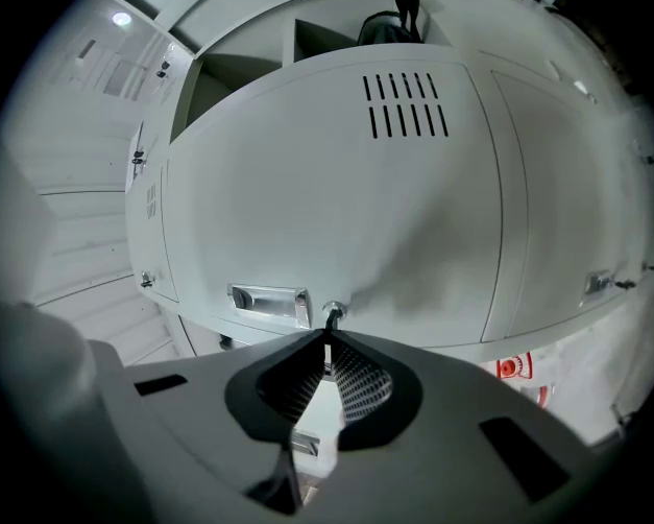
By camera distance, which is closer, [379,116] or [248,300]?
[379,116]

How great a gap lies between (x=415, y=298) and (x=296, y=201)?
12.6cm

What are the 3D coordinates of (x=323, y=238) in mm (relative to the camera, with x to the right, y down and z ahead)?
(-3, -19, 127)

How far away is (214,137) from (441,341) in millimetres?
330

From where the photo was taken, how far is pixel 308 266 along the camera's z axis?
5.37 inches

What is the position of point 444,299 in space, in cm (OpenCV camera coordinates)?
(9.5, 3.1, 10.9)

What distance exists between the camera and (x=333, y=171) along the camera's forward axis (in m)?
0.112

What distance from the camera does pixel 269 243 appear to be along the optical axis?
0.468 feet

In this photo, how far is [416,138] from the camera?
88 millimetres

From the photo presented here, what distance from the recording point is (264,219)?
138mm

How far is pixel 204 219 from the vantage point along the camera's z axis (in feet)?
0.537

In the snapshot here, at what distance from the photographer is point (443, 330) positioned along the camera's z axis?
0.376 feet

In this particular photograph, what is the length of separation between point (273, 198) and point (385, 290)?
0.124 m

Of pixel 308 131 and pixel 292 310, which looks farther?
pixel 292 310

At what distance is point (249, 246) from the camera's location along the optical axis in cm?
15.0

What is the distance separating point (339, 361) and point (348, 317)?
0.147 feet

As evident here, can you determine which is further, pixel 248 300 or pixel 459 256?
pixel 248 300

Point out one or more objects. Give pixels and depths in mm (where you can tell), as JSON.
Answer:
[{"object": "thin dark key", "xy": [331, 322]}, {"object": "door", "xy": [327, 201], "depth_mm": 119}, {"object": "metal handle", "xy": [268, 300], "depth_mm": 158}, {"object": "black bag", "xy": [393, 25]}]
